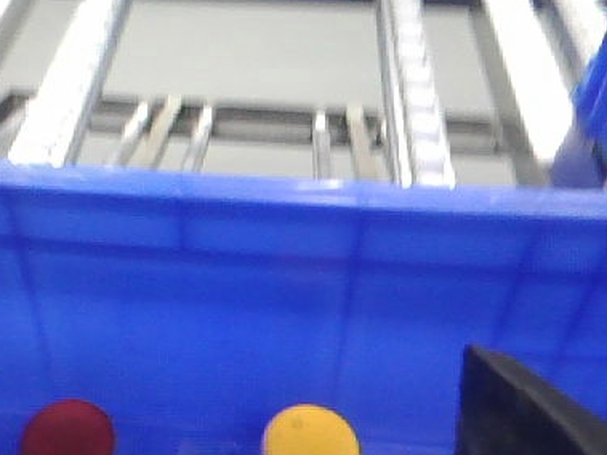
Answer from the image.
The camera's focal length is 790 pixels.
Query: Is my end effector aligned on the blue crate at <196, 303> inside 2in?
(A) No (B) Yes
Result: A
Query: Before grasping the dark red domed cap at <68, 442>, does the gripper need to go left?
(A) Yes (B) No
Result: A
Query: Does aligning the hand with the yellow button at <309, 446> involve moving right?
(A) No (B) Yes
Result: B
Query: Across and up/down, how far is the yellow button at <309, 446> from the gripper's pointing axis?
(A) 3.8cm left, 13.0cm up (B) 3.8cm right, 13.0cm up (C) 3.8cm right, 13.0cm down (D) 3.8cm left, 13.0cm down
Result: C
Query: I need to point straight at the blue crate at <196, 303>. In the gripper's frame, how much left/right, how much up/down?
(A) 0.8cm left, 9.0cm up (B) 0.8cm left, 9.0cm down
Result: B
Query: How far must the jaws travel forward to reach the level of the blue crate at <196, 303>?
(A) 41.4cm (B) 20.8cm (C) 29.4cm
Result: B
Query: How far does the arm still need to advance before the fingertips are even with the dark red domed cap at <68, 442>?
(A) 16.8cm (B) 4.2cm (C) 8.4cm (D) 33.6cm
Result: A
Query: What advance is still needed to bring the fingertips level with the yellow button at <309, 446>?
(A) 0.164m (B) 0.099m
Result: A
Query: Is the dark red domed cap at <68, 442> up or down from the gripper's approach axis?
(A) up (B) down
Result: B
